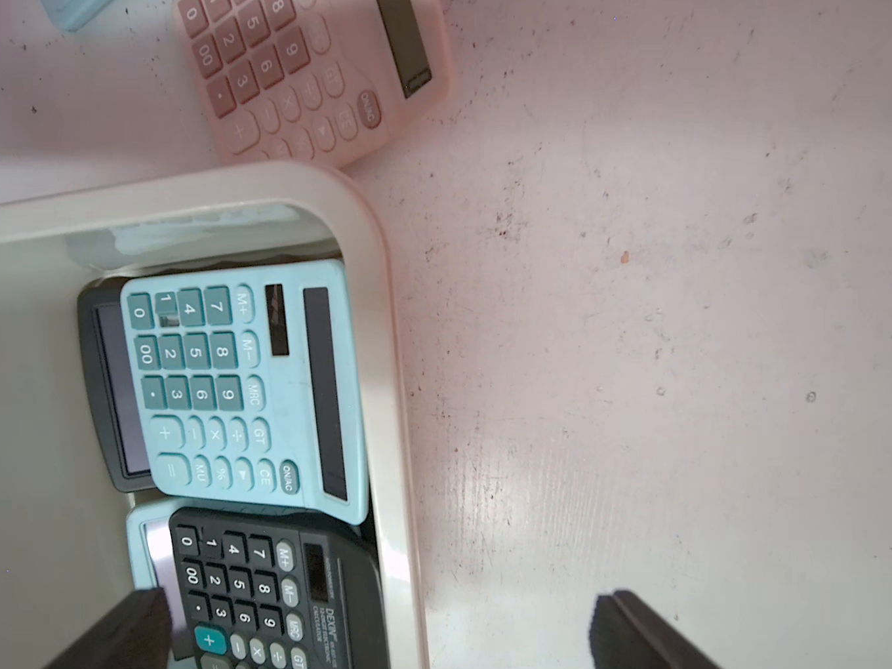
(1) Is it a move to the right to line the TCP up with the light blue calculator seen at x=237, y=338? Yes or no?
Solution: no
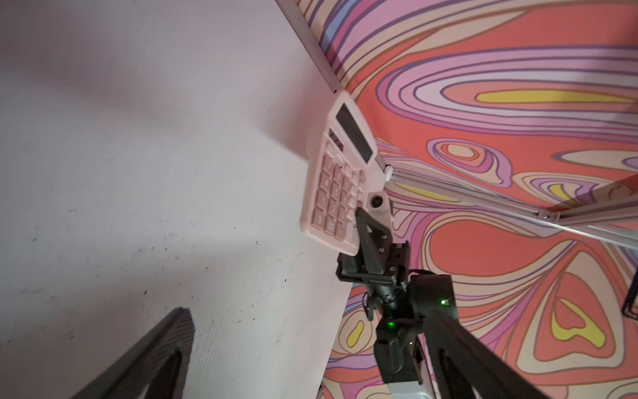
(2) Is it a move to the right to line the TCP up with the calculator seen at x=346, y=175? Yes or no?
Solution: yes
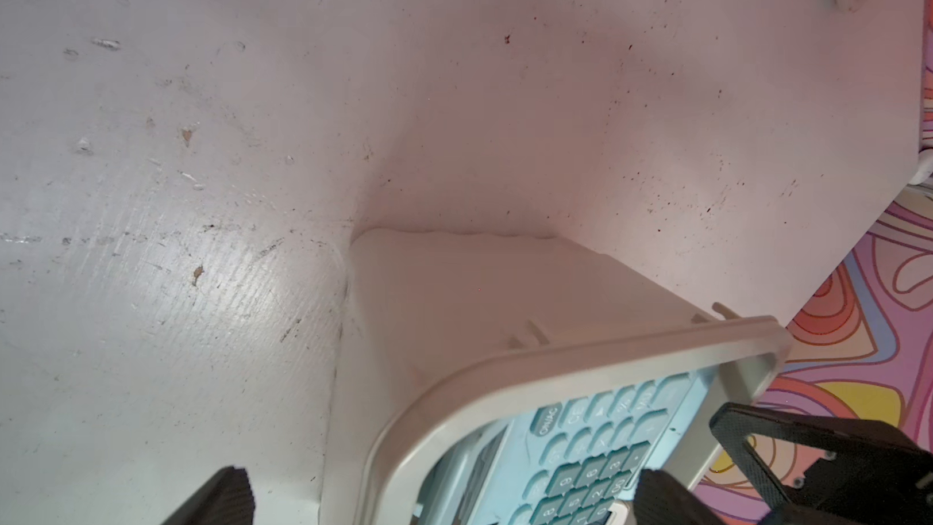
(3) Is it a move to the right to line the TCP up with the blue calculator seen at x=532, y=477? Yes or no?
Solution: yes
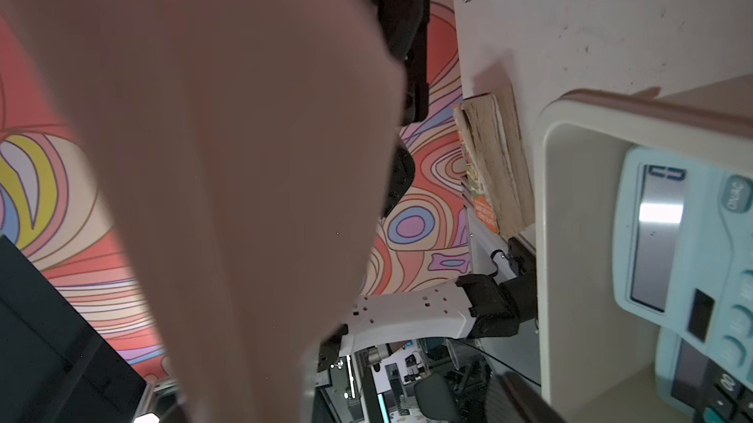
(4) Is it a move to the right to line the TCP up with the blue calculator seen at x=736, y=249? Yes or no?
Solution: yes
